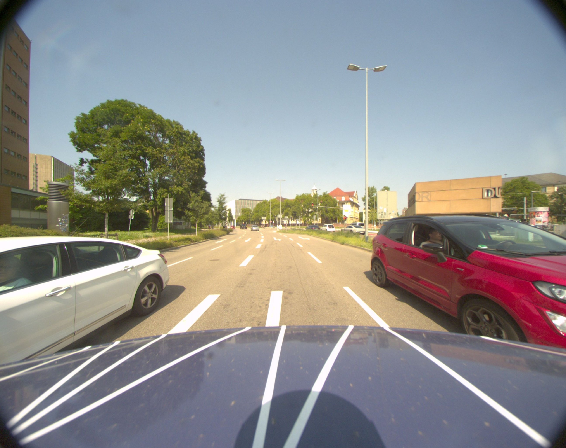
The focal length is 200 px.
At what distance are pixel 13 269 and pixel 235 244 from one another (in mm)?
15784

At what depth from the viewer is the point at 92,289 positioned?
8.42 ft

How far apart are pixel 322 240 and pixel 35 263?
18.6m

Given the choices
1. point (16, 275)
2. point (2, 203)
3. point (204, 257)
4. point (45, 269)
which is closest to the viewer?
point (16, 275)

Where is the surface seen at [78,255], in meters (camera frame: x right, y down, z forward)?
(-2.76, 0.39, 2.68)

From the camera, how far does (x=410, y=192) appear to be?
3779 centimetres

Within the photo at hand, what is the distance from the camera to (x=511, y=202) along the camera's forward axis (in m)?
79.8

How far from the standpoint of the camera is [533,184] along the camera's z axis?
75.9m

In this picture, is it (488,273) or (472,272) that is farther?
(472,272)

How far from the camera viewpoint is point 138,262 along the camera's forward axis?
357 cm

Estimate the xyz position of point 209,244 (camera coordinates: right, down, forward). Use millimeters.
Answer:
(-6974, 1670, 18649)

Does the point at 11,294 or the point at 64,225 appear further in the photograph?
the point at 64,225

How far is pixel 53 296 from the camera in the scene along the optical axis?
2194 mm

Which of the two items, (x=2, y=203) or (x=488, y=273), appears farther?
(x=2, y=203)

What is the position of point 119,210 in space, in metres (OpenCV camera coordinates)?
(-8.10, -0.77, 9.77)

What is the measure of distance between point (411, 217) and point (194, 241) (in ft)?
120

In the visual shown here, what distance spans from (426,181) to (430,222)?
23.1 feet

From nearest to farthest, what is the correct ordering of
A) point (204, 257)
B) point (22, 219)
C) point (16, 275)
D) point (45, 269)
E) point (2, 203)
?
1. point (16, 275)
2. point (45, 269)
3. point (204, 257)
4. point (2, 203)
5. point (22, 219)

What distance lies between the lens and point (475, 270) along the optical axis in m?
2.32

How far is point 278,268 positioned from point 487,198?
32907mm

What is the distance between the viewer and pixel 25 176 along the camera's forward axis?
3808 cm

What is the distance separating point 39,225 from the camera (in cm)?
2144

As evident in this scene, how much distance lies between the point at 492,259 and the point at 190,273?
8003 mm
